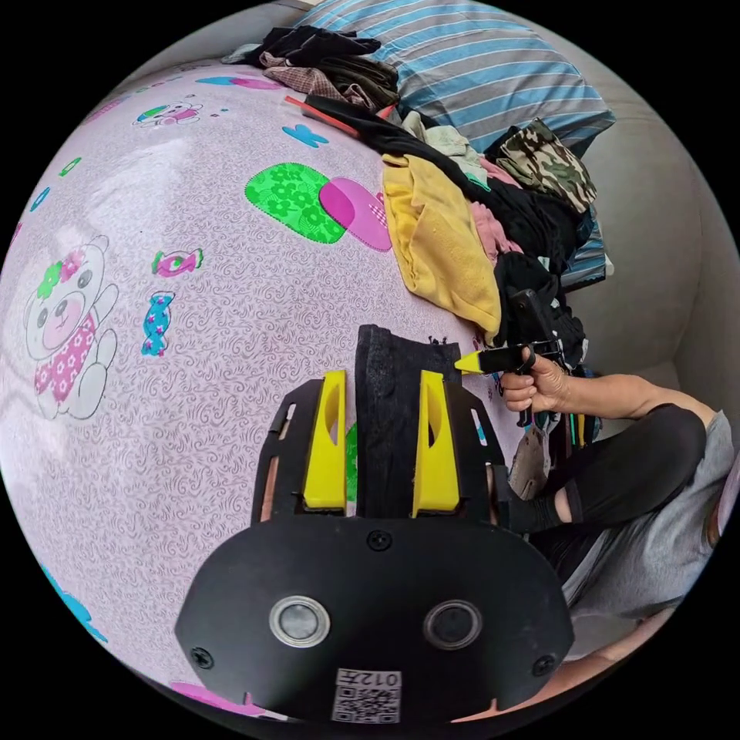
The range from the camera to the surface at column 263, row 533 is 46 millimeters.
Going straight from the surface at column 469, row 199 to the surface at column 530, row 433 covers 658 millimeters.
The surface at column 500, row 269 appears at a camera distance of 410 millimeters.
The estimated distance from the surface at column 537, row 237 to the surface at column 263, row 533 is 866 millimeters.
